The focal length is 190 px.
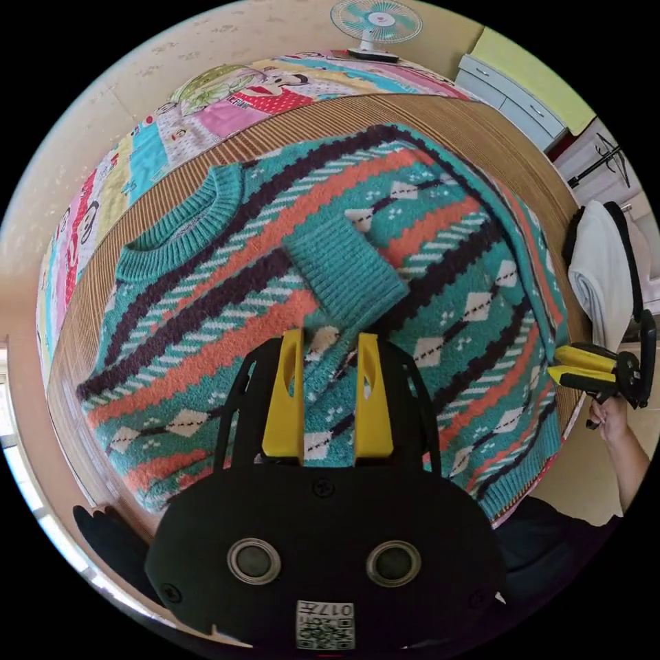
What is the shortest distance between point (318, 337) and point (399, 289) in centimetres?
7.9

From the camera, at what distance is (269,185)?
169 mm

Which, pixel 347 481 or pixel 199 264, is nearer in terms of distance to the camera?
pixel 347 481

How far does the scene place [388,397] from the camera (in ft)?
0.267

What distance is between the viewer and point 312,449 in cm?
16.0

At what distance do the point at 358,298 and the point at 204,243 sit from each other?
0.567 feet

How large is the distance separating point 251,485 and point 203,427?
0.144 m

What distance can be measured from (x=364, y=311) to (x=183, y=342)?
0.171 metres

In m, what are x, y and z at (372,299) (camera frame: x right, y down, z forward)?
(0.031, -0.030, 0.155)

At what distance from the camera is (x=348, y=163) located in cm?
16.9

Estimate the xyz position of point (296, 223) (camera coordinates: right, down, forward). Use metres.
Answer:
(-0.037, -0.109, 0.166)

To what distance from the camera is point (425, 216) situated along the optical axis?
165 millimetres

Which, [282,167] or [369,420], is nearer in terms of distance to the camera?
[369,420]

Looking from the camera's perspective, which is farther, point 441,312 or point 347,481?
point 441,312

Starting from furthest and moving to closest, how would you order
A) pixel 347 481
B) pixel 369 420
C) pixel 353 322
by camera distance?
pixel 353 322
pixel 369 420
pixel 347 481

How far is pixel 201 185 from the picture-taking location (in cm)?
16.7

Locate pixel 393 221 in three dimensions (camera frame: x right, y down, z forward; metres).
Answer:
(0.058, -0.113, 0.167)

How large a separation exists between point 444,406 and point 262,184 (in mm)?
305

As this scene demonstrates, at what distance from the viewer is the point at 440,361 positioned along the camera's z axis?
0.163m

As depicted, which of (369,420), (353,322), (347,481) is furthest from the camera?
(353,322)

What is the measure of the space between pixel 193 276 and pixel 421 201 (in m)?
0.254

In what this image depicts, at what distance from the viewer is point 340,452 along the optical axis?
0.160 metres

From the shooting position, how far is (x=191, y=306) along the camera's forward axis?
15.8cm
